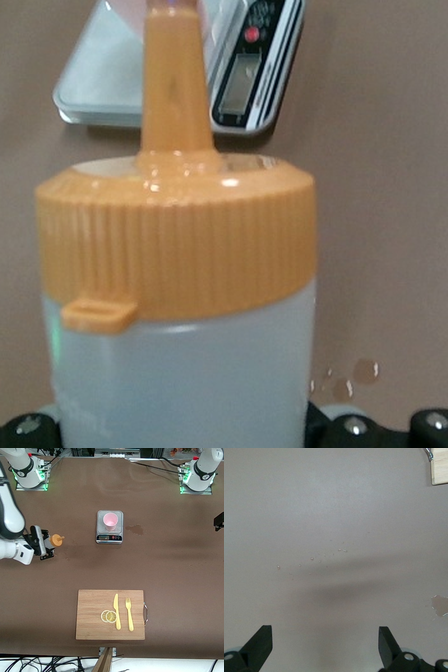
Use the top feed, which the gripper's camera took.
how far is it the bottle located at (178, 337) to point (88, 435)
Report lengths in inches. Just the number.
1.1
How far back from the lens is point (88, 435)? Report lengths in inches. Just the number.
3.3
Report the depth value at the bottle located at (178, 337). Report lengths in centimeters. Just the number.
7.2
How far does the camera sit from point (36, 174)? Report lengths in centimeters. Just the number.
45.1
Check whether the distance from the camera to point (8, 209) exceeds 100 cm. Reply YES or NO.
NO.
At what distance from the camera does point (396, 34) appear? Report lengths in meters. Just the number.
0.380
